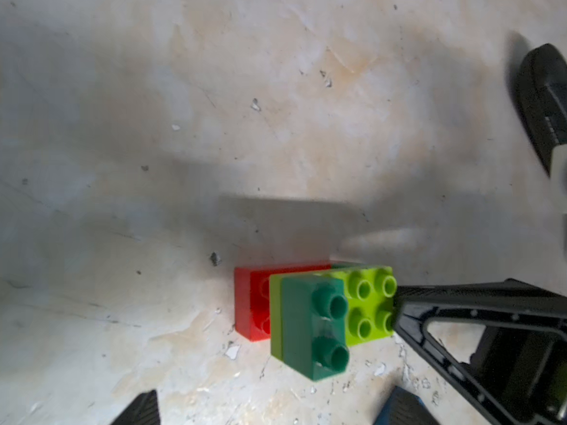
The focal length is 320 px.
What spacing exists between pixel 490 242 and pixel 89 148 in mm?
311

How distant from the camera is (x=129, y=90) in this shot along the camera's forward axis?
0.148 metres

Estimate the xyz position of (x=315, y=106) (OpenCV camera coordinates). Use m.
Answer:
(0.019, -0.060, 0.200)

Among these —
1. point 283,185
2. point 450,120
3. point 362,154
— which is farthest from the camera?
point 450,120

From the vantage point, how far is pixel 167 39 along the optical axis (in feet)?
0.519

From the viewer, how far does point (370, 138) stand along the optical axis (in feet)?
0.727

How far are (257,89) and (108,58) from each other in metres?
0.073

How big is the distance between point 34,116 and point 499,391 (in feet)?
0.741

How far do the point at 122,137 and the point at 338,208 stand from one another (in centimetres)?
12.5

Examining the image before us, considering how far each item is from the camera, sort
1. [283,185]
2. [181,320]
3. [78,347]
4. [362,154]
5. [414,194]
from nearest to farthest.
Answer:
[78,347] → [181,320] → [283,185] → [362,154] → [414,194]

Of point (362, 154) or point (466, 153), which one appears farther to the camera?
point (466, 153)

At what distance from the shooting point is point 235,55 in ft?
0.575

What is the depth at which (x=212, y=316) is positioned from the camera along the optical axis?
6.29 inches

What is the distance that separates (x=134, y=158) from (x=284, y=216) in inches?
3.19

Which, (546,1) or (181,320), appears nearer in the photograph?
(181,320)

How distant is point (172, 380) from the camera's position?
0.148 m

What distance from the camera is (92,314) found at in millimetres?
135

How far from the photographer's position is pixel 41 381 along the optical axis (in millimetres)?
124

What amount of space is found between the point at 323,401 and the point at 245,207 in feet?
0.387

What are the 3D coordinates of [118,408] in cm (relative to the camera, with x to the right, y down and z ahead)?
(-7.2, 8.0, 13.7)

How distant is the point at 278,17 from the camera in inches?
7.52

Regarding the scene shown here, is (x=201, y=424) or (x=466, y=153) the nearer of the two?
(x=201, y=424)

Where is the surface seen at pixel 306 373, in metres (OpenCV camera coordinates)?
(0.008, 0.055, 0.116)
